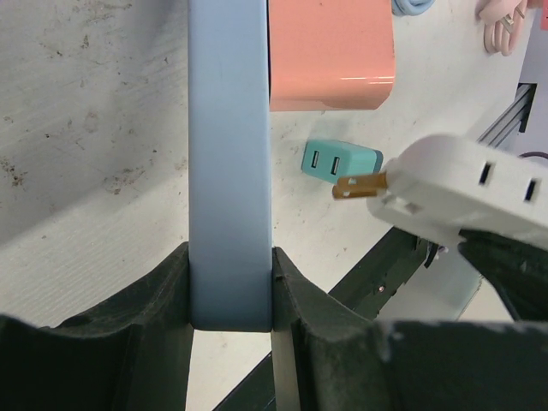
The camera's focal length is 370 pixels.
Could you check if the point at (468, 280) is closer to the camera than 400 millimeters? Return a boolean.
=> False
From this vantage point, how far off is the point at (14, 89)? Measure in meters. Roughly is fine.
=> 0.14
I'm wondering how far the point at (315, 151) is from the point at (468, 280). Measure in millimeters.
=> 774
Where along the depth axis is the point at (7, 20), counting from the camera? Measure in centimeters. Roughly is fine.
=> 13
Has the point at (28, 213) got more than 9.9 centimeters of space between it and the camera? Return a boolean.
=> True
